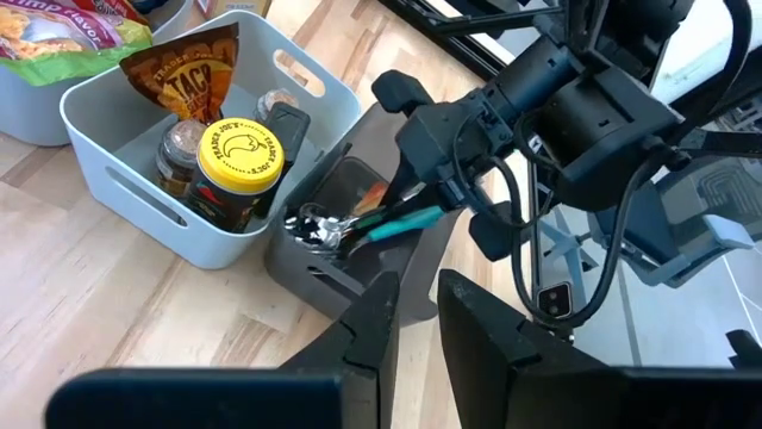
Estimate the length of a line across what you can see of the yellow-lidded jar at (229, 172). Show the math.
Physical span ≈ 4.3 cm
Edges: (198, 163), (273, 185)
Span in pixels = √((273 − 198)² + (185 − 163)²) = 78 px
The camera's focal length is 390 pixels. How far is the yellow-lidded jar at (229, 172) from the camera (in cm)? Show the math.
Distance = focal length × physical span / span in pixels = 390 × 4.3 / 78 = 21.5 cm
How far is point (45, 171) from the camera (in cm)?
26.3
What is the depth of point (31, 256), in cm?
23.7
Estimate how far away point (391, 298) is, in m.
0.085
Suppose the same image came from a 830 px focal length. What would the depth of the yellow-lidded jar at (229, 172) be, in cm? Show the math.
Distance = focal length × physical span / span in pixels = 830 × 4.3 / 78 = 45.8 cm
